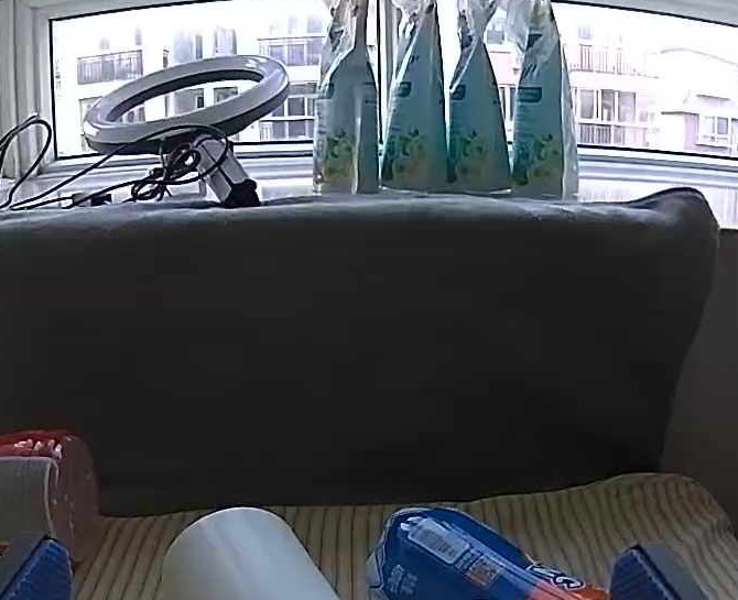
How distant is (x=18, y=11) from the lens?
1053 millimetres

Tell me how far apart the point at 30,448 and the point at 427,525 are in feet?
0.726

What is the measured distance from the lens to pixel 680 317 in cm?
45.0

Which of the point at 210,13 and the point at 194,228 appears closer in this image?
the point at 194,228

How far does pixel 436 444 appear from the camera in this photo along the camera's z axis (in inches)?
18.33

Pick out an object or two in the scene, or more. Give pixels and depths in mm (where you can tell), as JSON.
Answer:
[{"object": "grey cushion", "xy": [243, 341], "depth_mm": 445}, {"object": "ring light", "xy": [188, 99]}]

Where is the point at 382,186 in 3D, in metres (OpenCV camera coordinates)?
(0.013, -0.105, 0.621)

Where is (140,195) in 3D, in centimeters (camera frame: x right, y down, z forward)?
(-17.5, -8.3, 50.1)

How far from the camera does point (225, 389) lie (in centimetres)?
45.0

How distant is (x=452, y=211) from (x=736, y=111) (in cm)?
107.2

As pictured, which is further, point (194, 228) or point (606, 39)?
point (606, 39)

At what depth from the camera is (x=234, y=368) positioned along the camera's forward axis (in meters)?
0.447

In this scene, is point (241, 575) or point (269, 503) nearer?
point (241, 575)

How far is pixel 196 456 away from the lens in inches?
18.03

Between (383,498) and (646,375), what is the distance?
21.1 cm

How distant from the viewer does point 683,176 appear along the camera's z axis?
1173 mm

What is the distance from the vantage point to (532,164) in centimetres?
60.8

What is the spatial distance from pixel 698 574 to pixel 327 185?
439 mm
